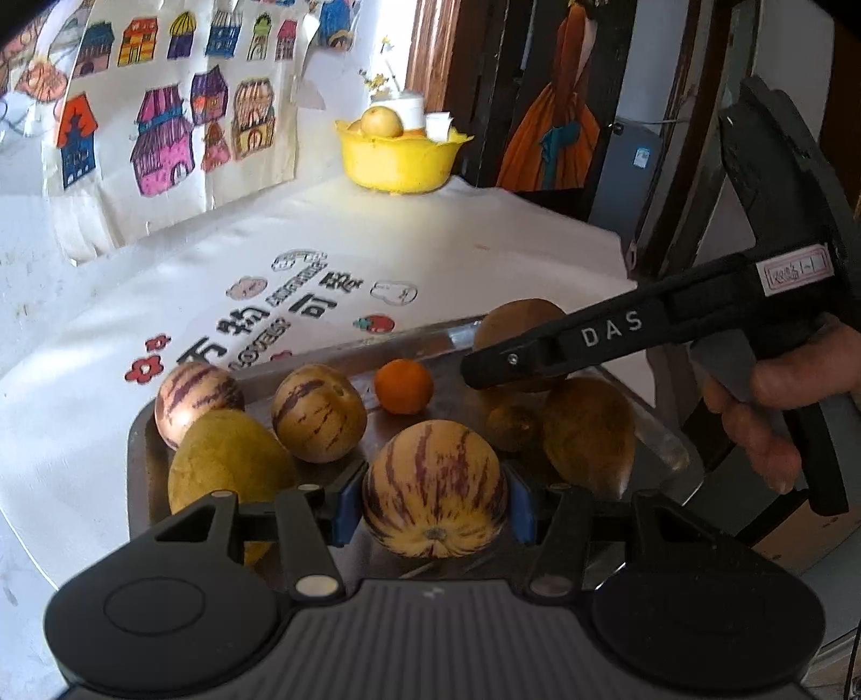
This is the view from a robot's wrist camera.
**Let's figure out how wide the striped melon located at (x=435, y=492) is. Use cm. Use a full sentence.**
The striped melon located at (x=435, y=492) has a width of 4.7 centimetres.

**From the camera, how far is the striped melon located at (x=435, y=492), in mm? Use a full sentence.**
Measured from the camera, the striped melon located at (x=435, y=492) is 118 millimetres away.

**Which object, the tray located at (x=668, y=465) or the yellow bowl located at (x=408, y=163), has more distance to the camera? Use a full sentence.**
From the camera's viewpoint, the farther of the tray located at (x=668, y=465) and the yellow bowl located at (x=408, y=163) is the yellow bowl.

